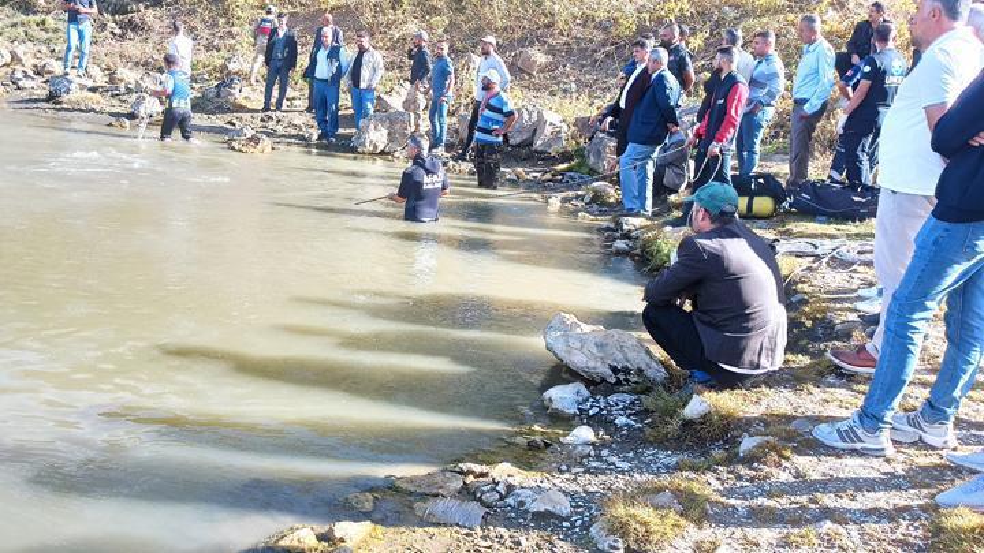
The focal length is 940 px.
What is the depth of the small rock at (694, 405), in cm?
510.2
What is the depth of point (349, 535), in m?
3.980
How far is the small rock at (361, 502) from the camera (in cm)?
439.8
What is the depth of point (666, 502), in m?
4.191
